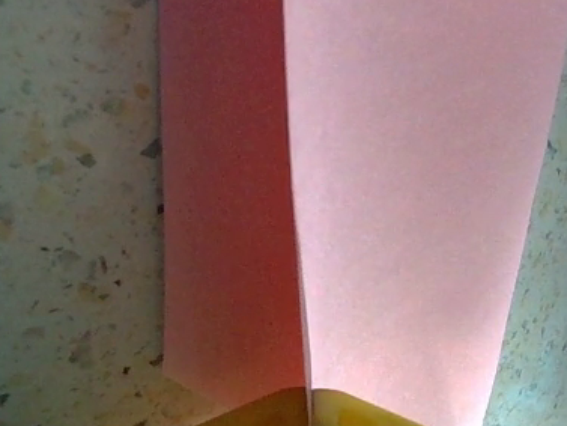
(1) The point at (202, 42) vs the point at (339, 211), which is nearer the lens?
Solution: The point at (202, 42).
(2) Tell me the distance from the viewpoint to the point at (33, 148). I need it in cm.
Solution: ~6.8 cm.
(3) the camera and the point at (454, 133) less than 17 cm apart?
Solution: Yes.
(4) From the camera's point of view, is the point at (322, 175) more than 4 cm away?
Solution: Yes.
